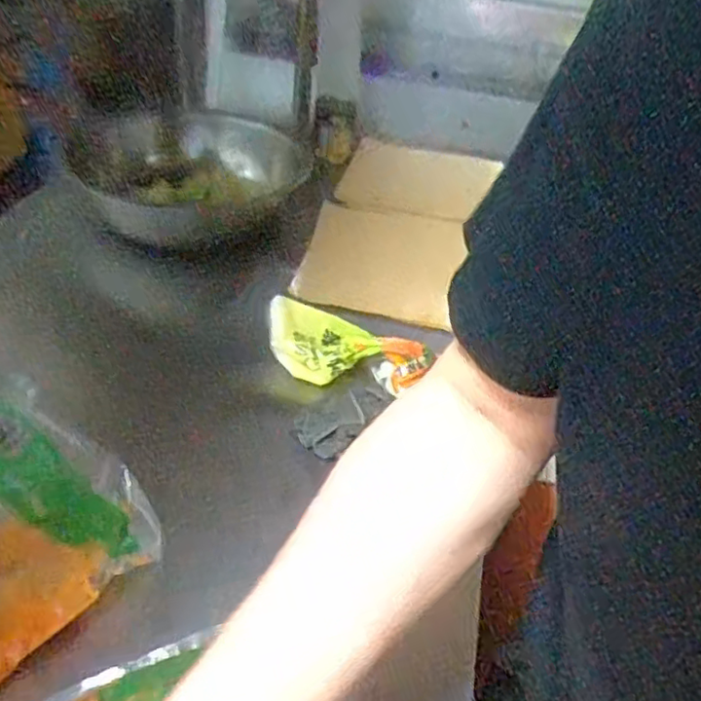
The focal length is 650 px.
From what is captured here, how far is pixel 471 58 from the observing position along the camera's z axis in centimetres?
133.8

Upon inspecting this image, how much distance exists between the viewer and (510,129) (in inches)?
63.65

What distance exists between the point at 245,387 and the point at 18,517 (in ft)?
0.920

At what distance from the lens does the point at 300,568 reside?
0.346m

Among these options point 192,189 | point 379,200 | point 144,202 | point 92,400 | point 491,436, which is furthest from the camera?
point 379,200

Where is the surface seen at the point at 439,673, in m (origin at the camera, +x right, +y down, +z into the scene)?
(0.069, 0.251, 0.504)

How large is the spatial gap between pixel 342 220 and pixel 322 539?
0.868 metres

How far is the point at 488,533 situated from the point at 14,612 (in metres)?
0.372

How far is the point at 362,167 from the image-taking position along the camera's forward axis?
133.2cm

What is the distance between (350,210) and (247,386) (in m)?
0.521

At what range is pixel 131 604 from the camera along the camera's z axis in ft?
1.737

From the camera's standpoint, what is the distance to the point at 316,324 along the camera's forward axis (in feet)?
2.669

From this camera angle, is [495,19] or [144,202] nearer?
[144,202]

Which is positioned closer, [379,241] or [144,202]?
[144,202]

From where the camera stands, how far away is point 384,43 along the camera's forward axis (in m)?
1.182

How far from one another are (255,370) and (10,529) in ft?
1.052

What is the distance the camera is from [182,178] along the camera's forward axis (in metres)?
1.053

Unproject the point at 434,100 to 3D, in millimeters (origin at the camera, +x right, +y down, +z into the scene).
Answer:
(189, -561, 1459)

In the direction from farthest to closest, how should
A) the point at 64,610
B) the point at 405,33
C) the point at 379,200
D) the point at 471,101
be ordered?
the point at 471,101 > the point at 379,200 > the point at 405,33 > the point at 64,610

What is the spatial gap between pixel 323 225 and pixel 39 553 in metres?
0.747

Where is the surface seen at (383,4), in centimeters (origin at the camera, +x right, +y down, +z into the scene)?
(5.4, -57.0, 106.9)

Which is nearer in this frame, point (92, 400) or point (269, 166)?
point (92, 400)

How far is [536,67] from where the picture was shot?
5.032 ft
